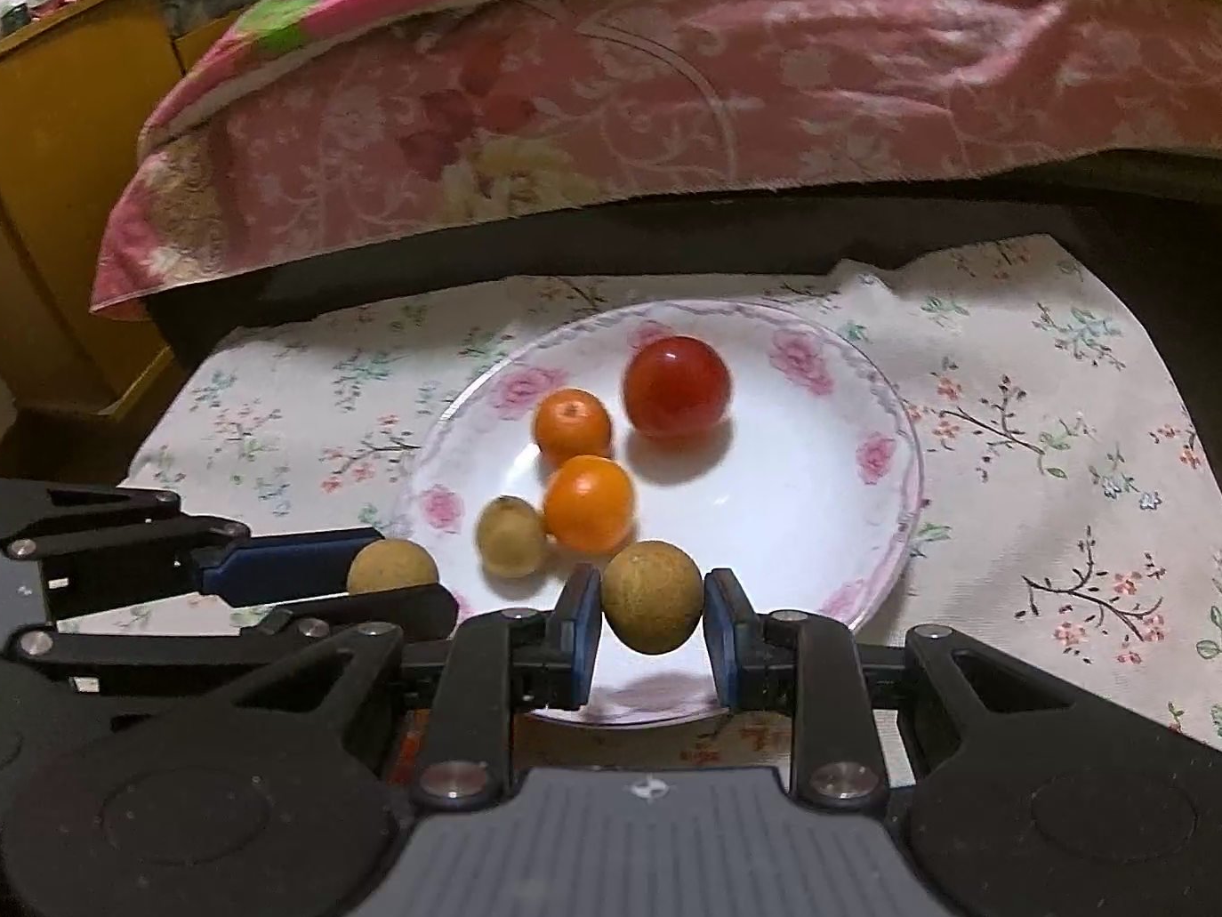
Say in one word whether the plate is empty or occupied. Occupied
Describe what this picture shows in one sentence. A black gripper holds a small round tan fruit over a white plate with pink flowers, which has red, orange and tan round fruits on it and sits on a floral cloth, while a second gripper at the left holds another tan fruit.
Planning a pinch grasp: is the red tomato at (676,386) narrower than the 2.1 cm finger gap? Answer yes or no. No
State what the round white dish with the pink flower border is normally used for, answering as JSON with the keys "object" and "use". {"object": "plate", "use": "serving or holding food"}
